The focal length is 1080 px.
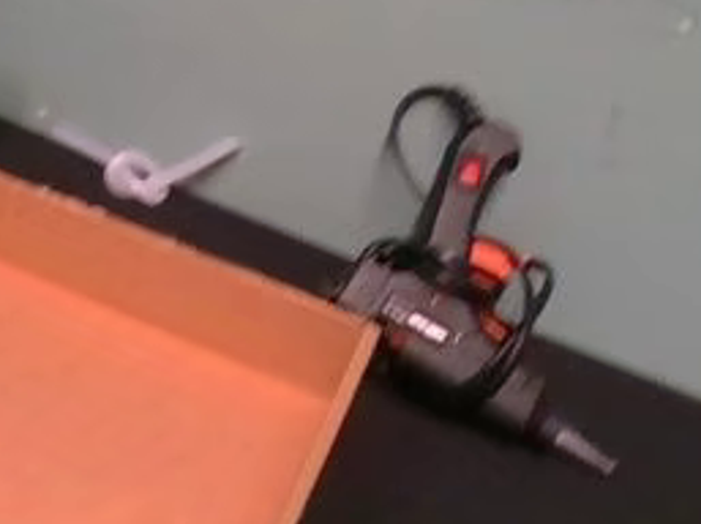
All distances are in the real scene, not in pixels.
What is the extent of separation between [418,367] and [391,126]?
0.112 m

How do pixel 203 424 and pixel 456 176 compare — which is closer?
pixel 203 424

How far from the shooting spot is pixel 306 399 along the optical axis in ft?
1.367

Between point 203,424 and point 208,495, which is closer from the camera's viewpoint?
point 208,495

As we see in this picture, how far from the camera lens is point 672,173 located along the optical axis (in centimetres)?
44.9

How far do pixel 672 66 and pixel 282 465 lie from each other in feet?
0.692

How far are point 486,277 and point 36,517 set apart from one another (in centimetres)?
19.6

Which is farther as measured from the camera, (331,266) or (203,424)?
(331,266)

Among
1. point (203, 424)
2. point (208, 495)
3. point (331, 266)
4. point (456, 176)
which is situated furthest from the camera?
point (331, 266)

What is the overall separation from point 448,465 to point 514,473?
0.026 m

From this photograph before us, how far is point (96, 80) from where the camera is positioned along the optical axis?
0.512m

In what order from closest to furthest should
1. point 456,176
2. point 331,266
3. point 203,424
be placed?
point 203,424 → point 456,176 → point 331,266

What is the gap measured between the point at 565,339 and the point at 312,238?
0.404ft

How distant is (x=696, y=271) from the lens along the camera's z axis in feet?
1.527

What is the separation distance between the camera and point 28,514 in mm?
330

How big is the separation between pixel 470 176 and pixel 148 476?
6.87 inches

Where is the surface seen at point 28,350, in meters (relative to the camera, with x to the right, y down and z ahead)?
(-0.121, 0.034, 0.394)

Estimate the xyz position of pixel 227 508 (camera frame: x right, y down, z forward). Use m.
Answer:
(-0.041, 0.083, 0.358)

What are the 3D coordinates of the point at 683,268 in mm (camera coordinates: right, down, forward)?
(134, 3, 466)

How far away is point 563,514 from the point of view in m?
0.406

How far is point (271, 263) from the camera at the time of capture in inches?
19.28

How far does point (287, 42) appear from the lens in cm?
47.2

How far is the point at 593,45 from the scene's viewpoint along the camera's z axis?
435 millimetres
